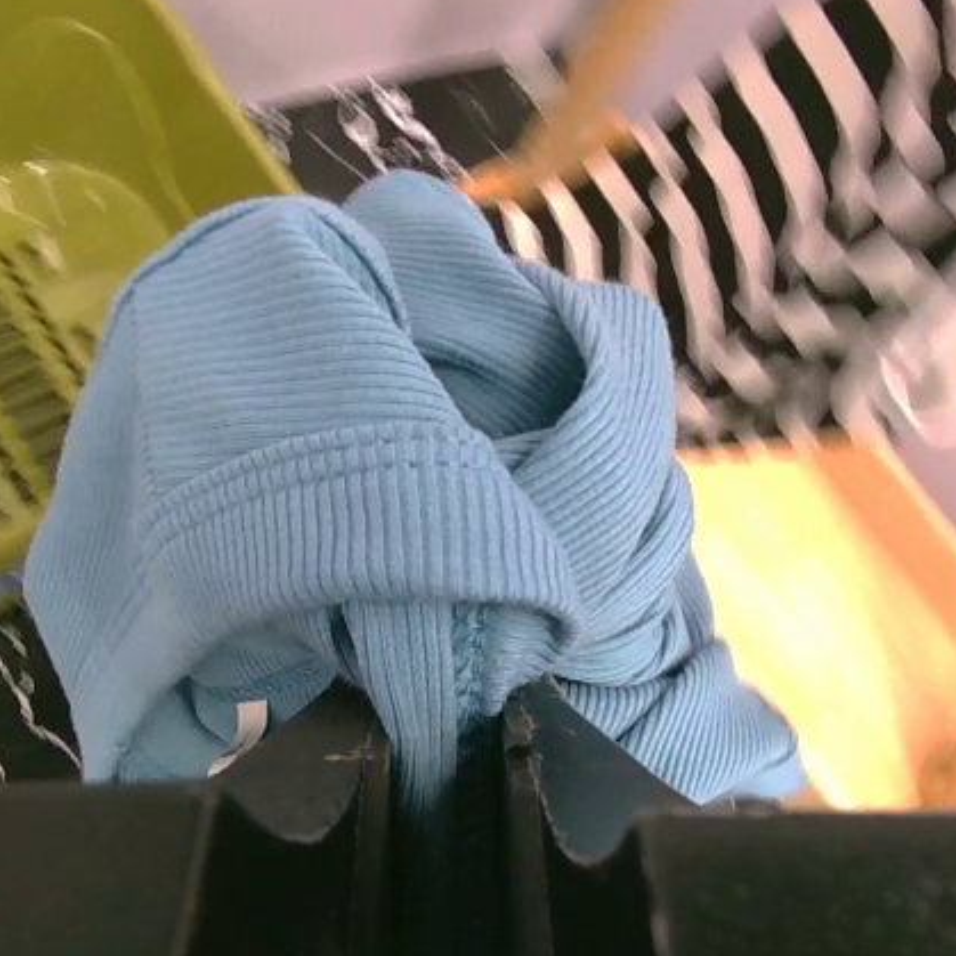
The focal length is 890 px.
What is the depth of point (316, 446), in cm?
11.0
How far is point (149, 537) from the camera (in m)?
0.12
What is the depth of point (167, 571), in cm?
11.7
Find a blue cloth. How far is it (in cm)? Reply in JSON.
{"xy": [368, 455], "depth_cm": 10.8}
